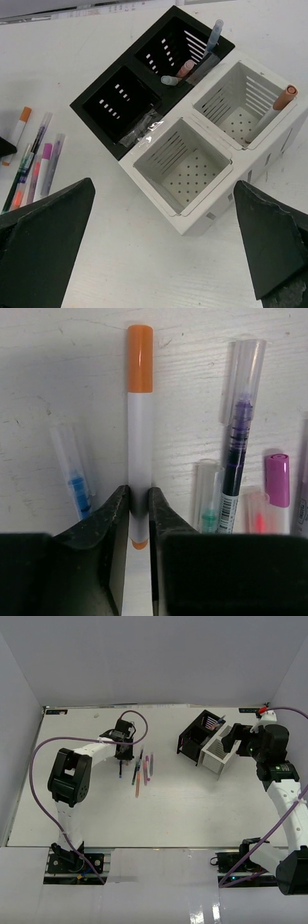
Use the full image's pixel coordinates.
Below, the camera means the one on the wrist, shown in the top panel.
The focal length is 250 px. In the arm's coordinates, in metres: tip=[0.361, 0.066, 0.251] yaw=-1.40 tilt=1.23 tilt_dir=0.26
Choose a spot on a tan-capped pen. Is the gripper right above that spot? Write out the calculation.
Tan-capped pen: at (270, 112)
Spot straight below the gripper: (193, 208)
Gap right in the picture ≈ 0.083 m
Gap up in the picture ≈ 0.102 m
Picture right, in the arm's axes = (cos(yaw), sin(yaw)) = (cos(-1.40), sin(-1.40)) = (0.170, -0.985)
Picture up, in the arm's axes = (-sin(yaw), cos(yaw)) = (0.985, 0.170)
Move = gap right * picture right + gap up * picture up = 0.083 * (0.170, -0.985) + 0.102 * (0.985, 0.170) = (0.115, -0.064) m
Target = tip + move = (0.361, 0.066) + (0.115, -0.064) = (0.476, 0.002) m
Length of the move = sqrt(0.115^2 + (-0.064)^2) = 0.132 m
Lined up (within 0.02 m)? 0.132 >= 0.02, so no
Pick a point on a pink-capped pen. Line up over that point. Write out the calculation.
Pink-capped pen: at (184, 68)
Spot straight below the gripper: (193, 208)
Gap right in the picture ≈ -0.005 m
Gap up in the picture ≈ 0.157 m
Picture right, in the arm's axes = (cos(yaw), sin(yaw)) = (cos(-1.40), sin(-1.40)) = (0.170, -0.985)
Picture up, in the arm's axes = (-sin(yaw), cos(yaw)) = (0.985, 0.170)
Move = gap right * picture right + gap up * picture up = -0.005 * (0.170, -0.985) + 0.157 * (0.985, 0.170) = (0.154, 0.032) m
Target = tip + move = (0.361, 0.066) + (0.154, 0.032) = (0.515, 0.098) m
Length of the move = sqrt(0.154^2 + 0.032^2) = 0.157 m
Lined up before moving (within 0.02 m)? 0.157 >= 0.02, so no
